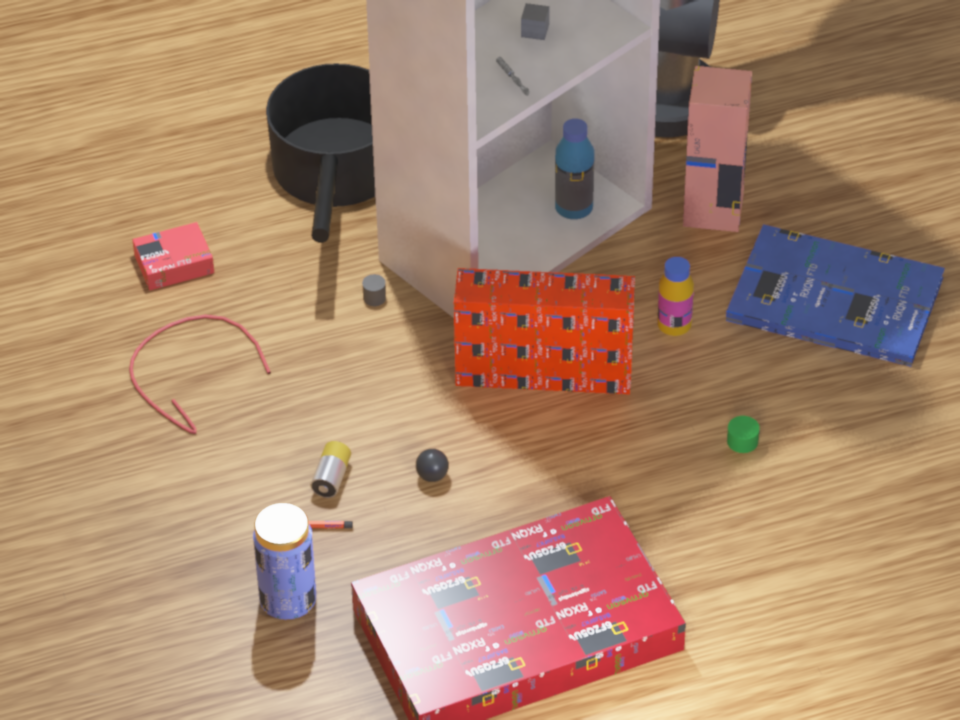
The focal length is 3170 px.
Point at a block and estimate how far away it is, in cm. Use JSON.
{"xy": [535, 21], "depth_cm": 376.8}
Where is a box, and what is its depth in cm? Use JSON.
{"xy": [543, 330], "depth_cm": 374.4}
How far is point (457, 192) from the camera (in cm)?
373.6
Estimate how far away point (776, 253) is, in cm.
395.1
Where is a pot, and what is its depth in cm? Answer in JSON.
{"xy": [323, 139], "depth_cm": 412.0}
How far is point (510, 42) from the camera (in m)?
3.785
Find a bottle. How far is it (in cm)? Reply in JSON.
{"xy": [675, 298], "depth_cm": 383.2}
